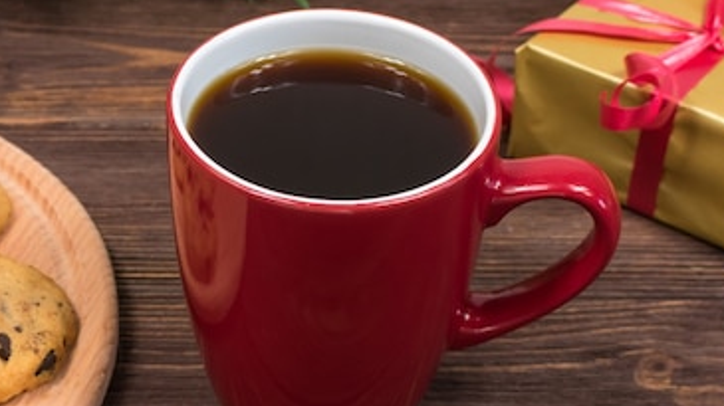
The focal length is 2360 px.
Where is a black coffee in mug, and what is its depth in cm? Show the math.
Position in the image: (332, 125)
Edge pixels: (189, 117), (477, 131)
Size in the image = √((477 - 189)² + (131 - 117)²) = 288 px
Real size ≈ 7.6 cm
Distance from the camera = focal length × real size / size in the image = 2360 × 7.6 / 288 = 62.3 cm
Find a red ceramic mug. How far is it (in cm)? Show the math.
Position in the image: (358, 264)
Edge pixels: (203, 355), (568, 157)
Size in the image = √((568 - 203)² + (355 - 157)²) = 415 px
Real size ≈ 10.8 cm
Distance from the camera = focal length × real size / size in the image = 2360 × 10.8 / 415 = 61.4 cm
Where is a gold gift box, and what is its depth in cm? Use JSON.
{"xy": [721, 111], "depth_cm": 69.3}
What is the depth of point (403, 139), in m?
0.620
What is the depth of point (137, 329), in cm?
68.9
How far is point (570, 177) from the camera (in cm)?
61.3
